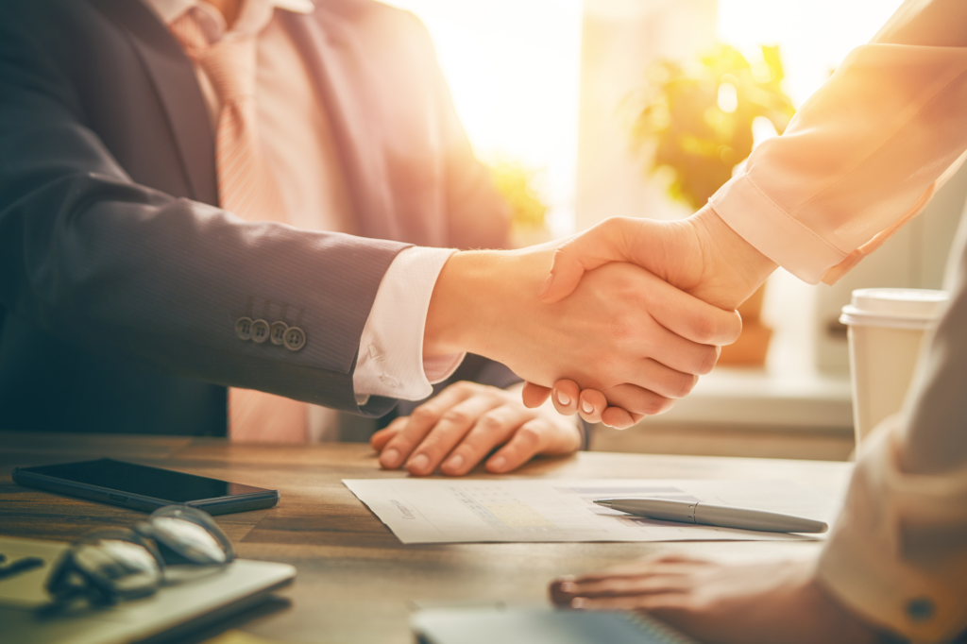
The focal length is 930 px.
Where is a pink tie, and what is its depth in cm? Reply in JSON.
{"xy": [243, 201], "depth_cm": 86.4}
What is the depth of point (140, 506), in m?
0.524
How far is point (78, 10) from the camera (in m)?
0.807
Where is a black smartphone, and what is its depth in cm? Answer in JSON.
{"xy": [145, 487], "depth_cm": 55.0}
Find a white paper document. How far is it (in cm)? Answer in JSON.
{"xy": [570, 510], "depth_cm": 54.7}
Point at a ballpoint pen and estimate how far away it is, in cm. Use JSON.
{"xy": [715, 516], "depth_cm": 51.8}
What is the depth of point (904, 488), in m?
0.337
